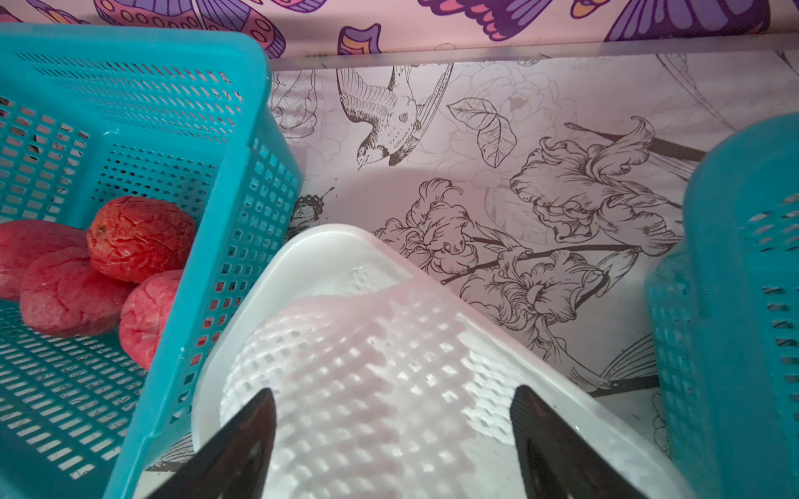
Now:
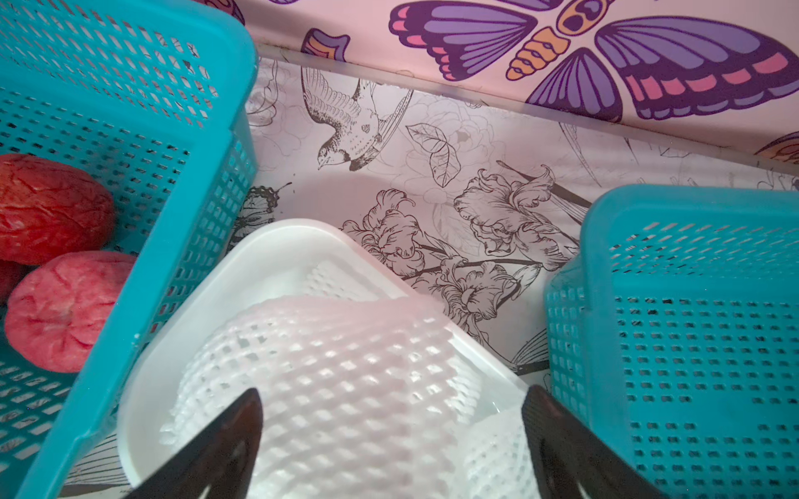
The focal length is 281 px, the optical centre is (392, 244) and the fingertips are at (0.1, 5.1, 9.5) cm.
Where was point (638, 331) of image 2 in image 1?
out of view
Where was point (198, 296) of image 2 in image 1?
[246, 306]
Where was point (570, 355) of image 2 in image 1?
[686, 373]
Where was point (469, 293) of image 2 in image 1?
[536, 290]
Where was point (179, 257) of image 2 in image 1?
[214, 271]
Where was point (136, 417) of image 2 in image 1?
[204, 418]
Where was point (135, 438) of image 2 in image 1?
[203, 436]
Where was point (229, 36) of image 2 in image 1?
[245, 56]
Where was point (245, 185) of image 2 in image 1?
[291, 196]
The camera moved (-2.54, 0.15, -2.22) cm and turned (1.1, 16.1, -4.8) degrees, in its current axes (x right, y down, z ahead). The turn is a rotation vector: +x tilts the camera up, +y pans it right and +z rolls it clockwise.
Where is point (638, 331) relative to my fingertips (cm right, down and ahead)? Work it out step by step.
In image 1: out of view, so can't triangulate
Estimated depth: about 23.4 cm
Right of the camera: about 20.6 cm
Down from the camera: about 6.8 cm
Offset = (right, down, depth) - fingertips = (20.6, 6.8, 23.4) - (0.1, 5.1, 9.5) = (20.5, 1.7, 13.9) cm
Between the fingers? no
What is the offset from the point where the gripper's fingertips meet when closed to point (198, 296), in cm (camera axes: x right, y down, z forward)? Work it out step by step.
In image 1: (246, 306)
Lens distortion: small
Corrected for the turn = (246, 306) rotated by (-1.1, -16.1, 4.8) degrees = (117, 307)
Shift in x = 117 - 198 = -81 px
Pixels from centre = 117 - 392 = -275 px
Depth = (focal length * move right - pixels from centre * move ahead) / shift = (281 * (-2.54) - (-275) * (-2.22)) / (-81) = (-713.74 - 610.5) / (-81) = -1324.24 / (-81) = 16.3 cm
Right of the camera: about -11.2 cm
Down from the camera: about 2.8 cm
Offset = (right, down, depth) - fingertips = (-11.2, 2.8, 16.3) - (0.1, 5.1, 9.5) = (-11.3, -2.3, 6.8) cm
Between the fingers? no
